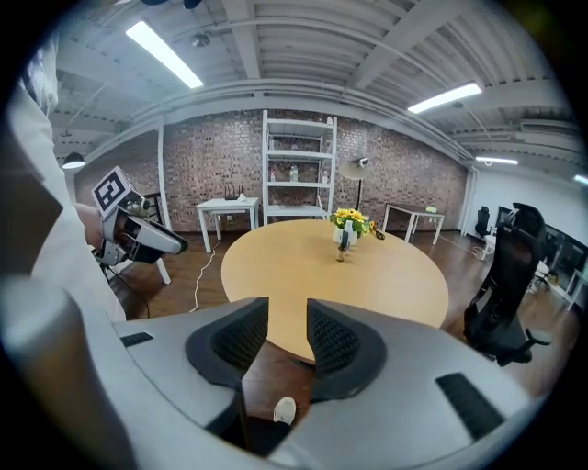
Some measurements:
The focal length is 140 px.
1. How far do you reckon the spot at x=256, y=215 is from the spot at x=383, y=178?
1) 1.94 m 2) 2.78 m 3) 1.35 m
2
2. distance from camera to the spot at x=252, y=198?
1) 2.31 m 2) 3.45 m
1
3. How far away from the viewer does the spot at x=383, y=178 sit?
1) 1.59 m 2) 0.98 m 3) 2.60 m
3
